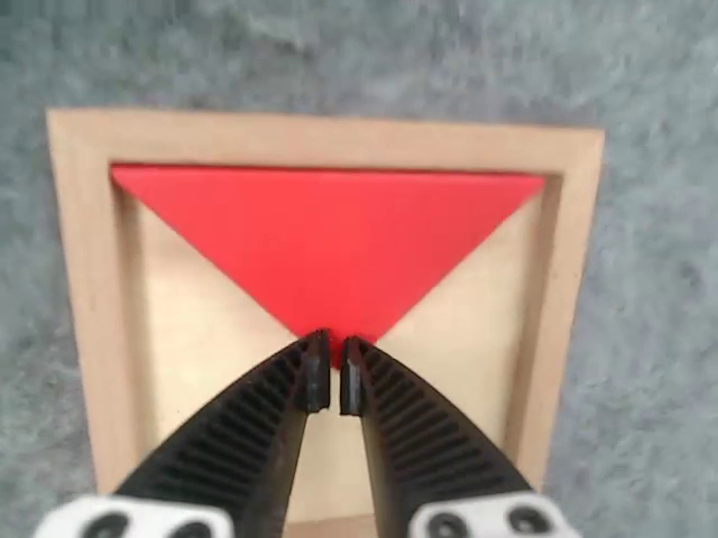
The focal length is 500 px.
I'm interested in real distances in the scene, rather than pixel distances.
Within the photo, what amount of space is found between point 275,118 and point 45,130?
0.047 m

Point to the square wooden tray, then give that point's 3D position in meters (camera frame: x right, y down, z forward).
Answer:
(79,281), at (-0.064, 0.003, 0.112)

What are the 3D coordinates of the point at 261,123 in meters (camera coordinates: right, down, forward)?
(-0.024, -0.032, 0.111)

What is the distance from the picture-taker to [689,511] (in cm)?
19.2

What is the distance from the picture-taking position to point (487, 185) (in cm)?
12.6

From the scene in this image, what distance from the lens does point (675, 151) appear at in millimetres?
142

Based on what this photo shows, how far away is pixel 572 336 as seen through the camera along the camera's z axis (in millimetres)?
153

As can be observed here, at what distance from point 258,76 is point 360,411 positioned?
0.077 m

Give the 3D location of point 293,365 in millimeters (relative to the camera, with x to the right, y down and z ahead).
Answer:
(-17, 21, 111)

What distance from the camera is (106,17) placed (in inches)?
4.01

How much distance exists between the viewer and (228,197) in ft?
0.373

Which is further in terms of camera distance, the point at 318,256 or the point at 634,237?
the point at 634,237

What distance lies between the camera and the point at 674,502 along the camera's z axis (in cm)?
18.9

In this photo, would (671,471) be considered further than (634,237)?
Yes

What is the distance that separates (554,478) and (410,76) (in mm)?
136

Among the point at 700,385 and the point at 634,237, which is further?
the point at 700,385

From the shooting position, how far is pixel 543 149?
126 mm

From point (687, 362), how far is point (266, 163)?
15.0 cm
